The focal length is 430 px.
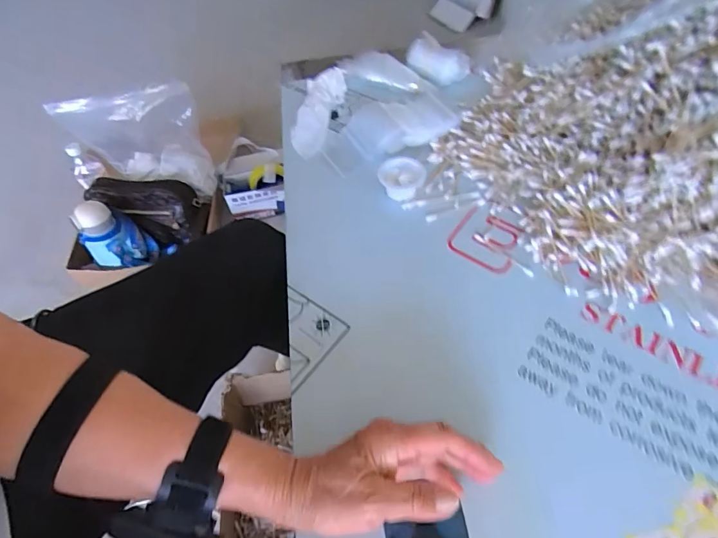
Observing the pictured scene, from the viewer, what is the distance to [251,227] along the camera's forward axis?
0.51m

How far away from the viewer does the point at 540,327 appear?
398 millimetres

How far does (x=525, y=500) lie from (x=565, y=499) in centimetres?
2.8

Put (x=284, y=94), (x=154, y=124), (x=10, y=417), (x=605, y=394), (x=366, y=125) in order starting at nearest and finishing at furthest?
(x=10, y=417) < (x=605, y=394) < (x=366, y=125) < (x=284, y=94) < (x=154, y=124)

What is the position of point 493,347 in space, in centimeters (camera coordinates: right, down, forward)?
(12.5, 7.4, 39.7)

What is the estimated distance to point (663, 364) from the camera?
371 millimetres

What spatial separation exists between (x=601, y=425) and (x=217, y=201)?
0.97 m

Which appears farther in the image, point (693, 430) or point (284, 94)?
point (284, 94)

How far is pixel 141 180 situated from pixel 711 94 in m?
1.04

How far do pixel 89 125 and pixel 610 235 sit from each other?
1028 millimetres

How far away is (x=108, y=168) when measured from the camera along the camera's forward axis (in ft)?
3.37

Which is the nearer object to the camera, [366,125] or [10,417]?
[10,417]

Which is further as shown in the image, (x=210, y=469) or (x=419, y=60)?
(x=419, y=60)

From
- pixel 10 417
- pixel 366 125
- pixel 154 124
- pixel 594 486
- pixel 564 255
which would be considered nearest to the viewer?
pixel 10 417

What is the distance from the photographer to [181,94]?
34.33 inches

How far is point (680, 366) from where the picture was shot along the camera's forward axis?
370mm

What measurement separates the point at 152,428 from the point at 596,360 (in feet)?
1.18

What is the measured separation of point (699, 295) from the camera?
40.3cm

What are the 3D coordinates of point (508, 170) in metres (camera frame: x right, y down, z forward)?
(0.179, -0.118, 0.509)

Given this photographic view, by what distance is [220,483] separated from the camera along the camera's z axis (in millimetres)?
267

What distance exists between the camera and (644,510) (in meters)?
0.31

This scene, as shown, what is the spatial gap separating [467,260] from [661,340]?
0.19 m

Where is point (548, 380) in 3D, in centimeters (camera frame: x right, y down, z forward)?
(16.5, 9.7, 37.1)
